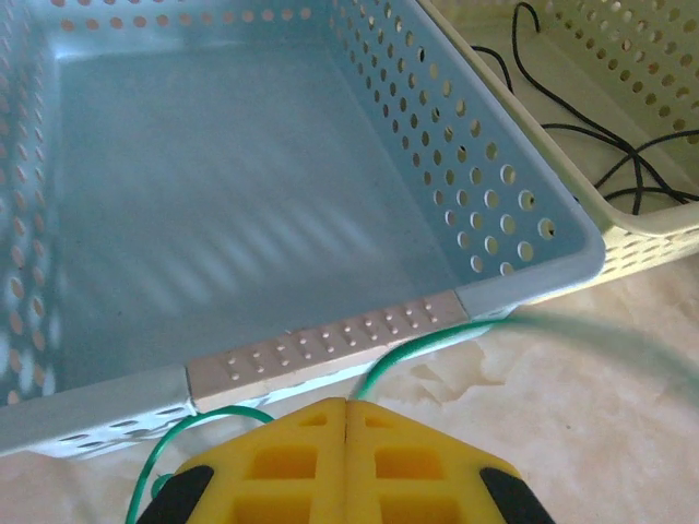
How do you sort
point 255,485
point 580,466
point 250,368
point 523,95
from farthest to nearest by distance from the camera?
point 523,95 > point 580,466 > point 250,368 > point 255,485

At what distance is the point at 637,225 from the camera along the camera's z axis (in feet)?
0.51

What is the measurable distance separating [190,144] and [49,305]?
0.404 feet

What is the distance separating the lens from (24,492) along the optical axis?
0.16 meters

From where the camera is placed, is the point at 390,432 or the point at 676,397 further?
the point at 676,397

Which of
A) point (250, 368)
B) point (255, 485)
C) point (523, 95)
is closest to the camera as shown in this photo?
point (255, 485)

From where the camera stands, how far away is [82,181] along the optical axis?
0.23 m

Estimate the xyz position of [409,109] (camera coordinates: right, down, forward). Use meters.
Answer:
(0.038, -0.089, 0.246)

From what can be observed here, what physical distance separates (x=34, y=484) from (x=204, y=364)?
11.1 centimetres

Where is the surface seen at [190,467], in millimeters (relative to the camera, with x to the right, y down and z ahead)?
(-23, 30, 64)

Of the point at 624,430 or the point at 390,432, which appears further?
the point at 624,430

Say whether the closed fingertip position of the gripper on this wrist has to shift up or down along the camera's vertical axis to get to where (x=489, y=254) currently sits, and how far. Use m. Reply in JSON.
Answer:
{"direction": "up", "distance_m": 0.039}

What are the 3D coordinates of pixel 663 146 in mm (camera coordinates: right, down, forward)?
(243, -90, 321)

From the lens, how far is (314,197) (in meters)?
0.25

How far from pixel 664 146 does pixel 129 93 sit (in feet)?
1.26

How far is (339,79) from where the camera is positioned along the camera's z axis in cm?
31.2

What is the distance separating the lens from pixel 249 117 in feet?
0.91

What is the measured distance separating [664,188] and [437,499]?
0.33 metres

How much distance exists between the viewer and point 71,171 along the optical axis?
0.770 feet

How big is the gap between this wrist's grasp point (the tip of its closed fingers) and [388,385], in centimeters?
10.8

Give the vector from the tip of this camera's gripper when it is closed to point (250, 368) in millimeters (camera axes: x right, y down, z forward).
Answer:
(-24, -8, 15)

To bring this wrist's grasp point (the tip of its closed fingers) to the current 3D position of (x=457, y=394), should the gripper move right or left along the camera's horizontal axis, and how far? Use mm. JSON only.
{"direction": "right", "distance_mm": 53}

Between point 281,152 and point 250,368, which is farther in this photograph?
point 281,152

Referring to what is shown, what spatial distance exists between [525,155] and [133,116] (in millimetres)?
230

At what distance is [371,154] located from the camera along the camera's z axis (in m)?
0.27

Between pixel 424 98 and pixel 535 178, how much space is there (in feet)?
0.30

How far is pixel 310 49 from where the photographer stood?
32.7 cm
